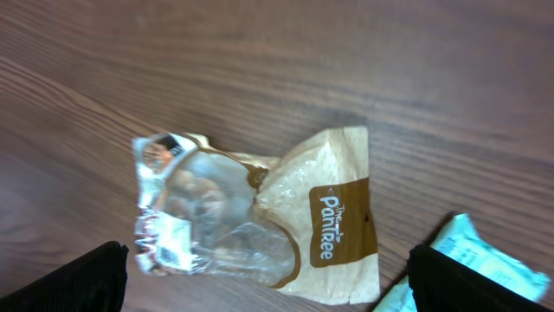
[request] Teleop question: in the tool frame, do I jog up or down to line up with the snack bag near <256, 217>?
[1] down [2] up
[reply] 1
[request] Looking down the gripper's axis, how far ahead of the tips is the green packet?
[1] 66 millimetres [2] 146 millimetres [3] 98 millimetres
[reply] 3
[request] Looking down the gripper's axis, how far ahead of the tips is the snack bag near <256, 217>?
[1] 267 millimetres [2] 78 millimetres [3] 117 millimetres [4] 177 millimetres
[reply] 3
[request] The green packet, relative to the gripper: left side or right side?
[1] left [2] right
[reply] 2
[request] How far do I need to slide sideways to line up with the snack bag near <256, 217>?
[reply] left: 15 millimetres
